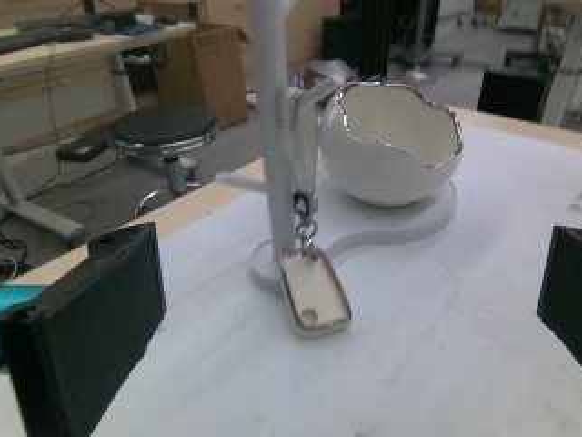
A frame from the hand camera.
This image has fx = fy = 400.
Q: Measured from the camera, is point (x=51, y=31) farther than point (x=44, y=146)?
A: No
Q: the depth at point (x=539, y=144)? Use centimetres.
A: Approx. 51.1 cm
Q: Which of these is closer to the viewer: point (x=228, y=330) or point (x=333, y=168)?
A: Point (x=228, y=330)
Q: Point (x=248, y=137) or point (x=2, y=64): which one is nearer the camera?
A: Point (x=2, y=64)
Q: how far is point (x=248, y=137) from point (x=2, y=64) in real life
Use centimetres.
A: Approx. 123.3 cm
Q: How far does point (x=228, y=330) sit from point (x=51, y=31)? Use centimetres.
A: Approx. 133.8 cm
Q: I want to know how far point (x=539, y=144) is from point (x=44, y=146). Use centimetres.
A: Approx. 228.7 cm
